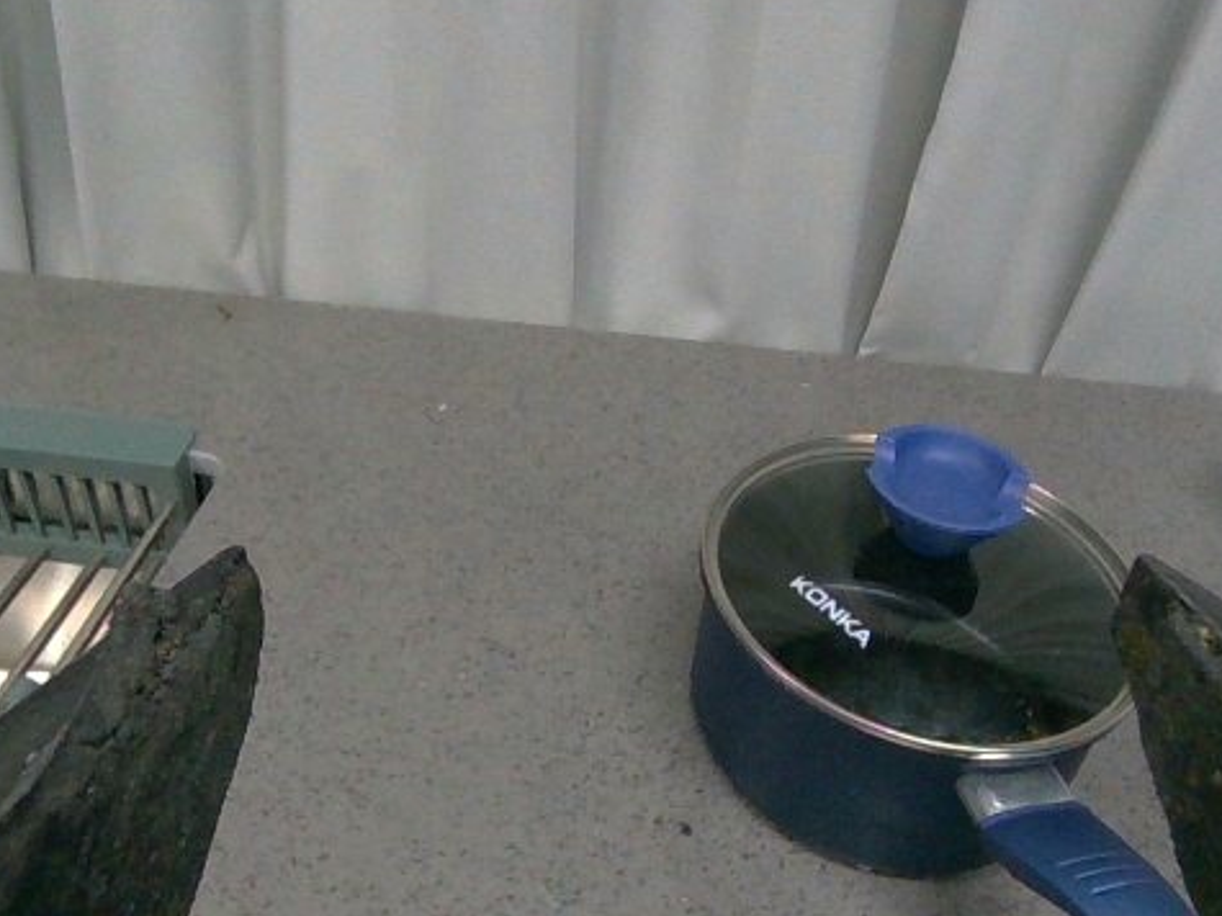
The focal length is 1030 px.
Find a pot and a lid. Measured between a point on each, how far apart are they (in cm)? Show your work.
Pot: at (904, 703), depth: about 34.4 cm
Lid: at (870, 634), depth: about 36.8 cm
Difference in the image plane: about 1.9 cm
Depth difference = 36.8 - 34.4 = 2.4 cm
Distance = sqrt(difference in the image plane^2 + depth difference^2) = sqrt(1.9^2 + 2.4^2) = 3.1 cm
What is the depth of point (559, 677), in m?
0.457
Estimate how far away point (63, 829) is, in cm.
6.8
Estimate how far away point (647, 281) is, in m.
0.704
